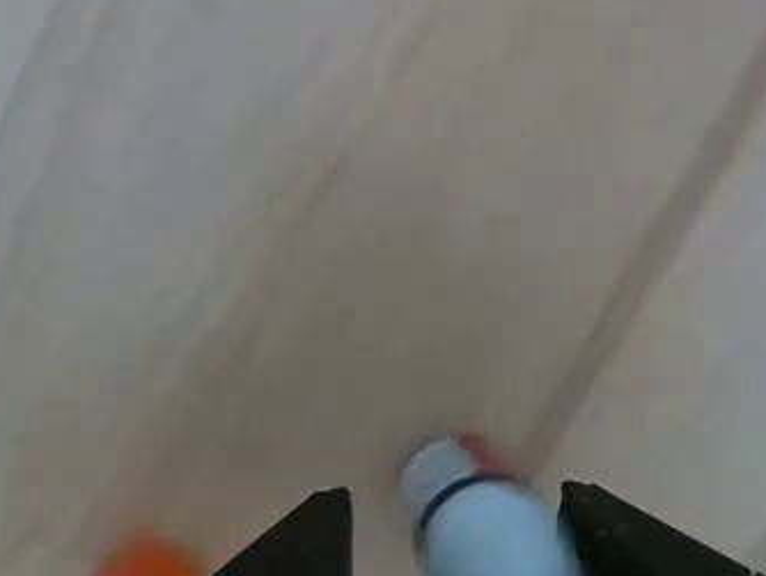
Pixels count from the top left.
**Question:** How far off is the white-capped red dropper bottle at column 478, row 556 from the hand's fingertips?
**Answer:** 0.6 inches

